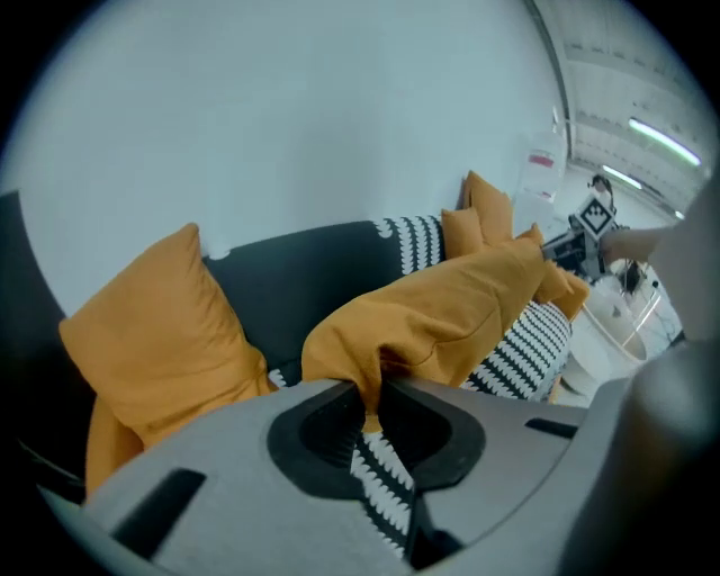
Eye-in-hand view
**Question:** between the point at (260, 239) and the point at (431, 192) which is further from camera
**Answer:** The point at (431, 192)

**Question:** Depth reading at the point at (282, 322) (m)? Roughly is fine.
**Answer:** 0.35 m

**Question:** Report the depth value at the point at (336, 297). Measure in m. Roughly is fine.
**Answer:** 0.41 m

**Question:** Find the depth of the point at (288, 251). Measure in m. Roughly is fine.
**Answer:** 0.33 m

